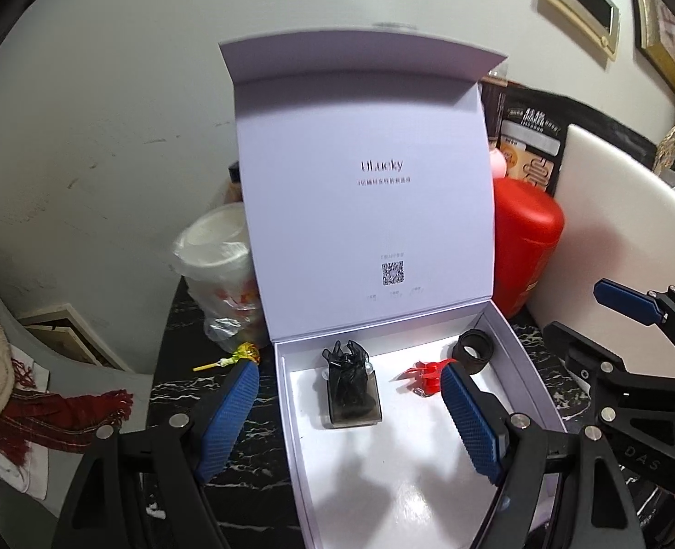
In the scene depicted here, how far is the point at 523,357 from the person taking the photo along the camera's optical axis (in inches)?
8.47

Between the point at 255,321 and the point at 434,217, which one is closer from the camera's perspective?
the point at 434,217

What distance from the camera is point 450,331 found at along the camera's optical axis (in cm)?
28.4

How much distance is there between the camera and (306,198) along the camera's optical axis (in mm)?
212

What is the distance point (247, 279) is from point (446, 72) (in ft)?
0.84

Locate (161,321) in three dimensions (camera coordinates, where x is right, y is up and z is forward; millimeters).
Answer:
(-402, -102, 546)

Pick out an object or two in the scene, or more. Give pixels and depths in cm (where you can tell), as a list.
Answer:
- black bow clip [351,390]: 21.1 cm
- dark marbled bench [243,442]
- red clip [424,378]: 24.9 cm
- yellow lollipop [240,353]
- white box [523,367]: 21.6 cm
- black ring [475,351]

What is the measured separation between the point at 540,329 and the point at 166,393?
0.46 m

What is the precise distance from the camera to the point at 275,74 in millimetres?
181

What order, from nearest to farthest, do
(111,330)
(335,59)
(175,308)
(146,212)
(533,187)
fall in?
(335,59)
(533,187)
(175,308)
(146,212)
(111,330)

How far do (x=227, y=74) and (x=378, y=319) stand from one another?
34.9 centimetres

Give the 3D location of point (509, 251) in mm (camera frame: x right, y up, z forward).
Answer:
(171, 25, 243)

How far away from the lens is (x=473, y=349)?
275 mm

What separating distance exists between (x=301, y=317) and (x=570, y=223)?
29.7 cm

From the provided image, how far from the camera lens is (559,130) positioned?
9.04 inches

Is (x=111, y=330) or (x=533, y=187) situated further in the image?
(x=111, y=330)

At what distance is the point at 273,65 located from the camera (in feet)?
0.55

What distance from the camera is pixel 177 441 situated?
6.1cm
